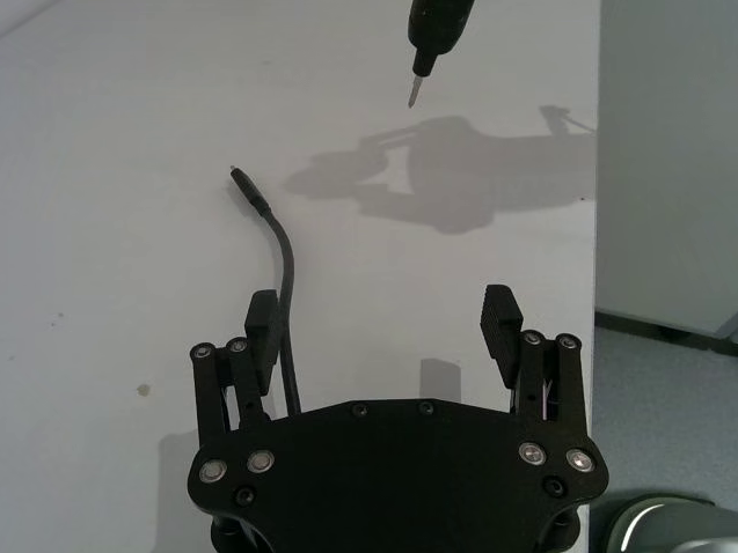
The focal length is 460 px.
- Say which is more distant from the camera: the spot at pixel (700, 147) or the spot at pixel (301, 163).
- the spot at pixel (700, 147)
- Kindly provide the distance between the spot at pixel (700, 147) and the spot at pixel (504, 474). Answer in cm.
- 87.0 centimetres
- how far away is the spot at pixel (271, 494) from the camera in this shot
Answer in cm.
- 9.4 centimetres
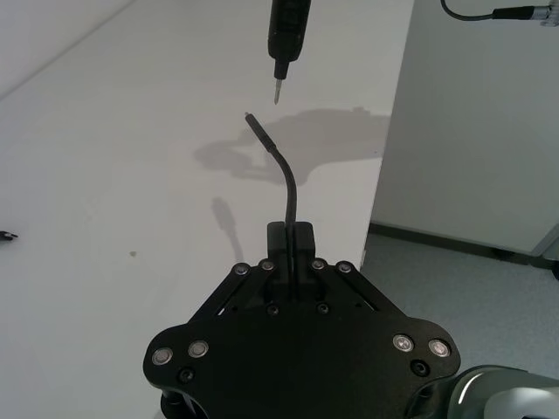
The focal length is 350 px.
- Say which is more distant from the camera: the spot at pixel (351, 291) or the spot at pixel (157, 99).
- the spot at pixel (157, 99)
- Kindly provide the distance between the spot at pixel (351, 291) and the spot at pixel (419, 23). Answer in cm.
- 78.4 centimetres
- how far away is the spot at pixel (419, 23) from the camera in this shot
Answer in cm.
- 73.0 centimetres
